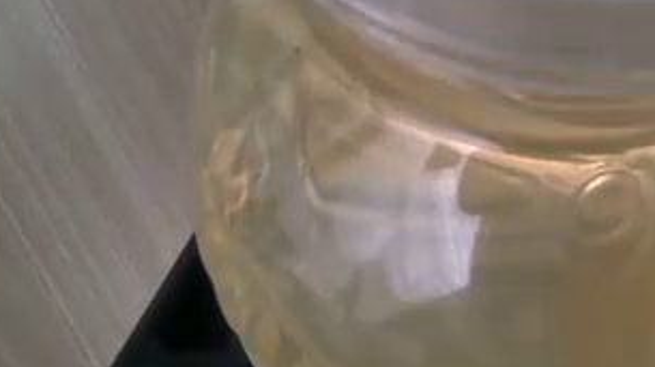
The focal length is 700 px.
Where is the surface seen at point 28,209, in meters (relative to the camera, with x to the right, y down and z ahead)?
(-0.146, 0.012, 0.367)

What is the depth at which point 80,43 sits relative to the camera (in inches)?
15.78

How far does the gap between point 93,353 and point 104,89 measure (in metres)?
0.140

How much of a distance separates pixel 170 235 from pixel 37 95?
0.099m

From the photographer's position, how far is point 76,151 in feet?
1.262

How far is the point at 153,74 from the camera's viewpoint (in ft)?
1.363

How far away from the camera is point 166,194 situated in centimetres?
39.9

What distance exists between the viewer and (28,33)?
390 millimetres

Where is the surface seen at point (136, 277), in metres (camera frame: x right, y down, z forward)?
(-0.098, 0.049, 0.380)

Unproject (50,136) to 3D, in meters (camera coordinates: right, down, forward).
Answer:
(-0.141, -0.025, 0.381)

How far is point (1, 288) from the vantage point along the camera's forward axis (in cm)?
35.2

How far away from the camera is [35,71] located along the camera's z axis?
0.386m

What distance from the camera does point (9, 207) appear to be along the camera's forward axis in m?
0.364

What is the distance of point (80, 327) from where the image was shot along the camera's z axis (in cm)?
36.2
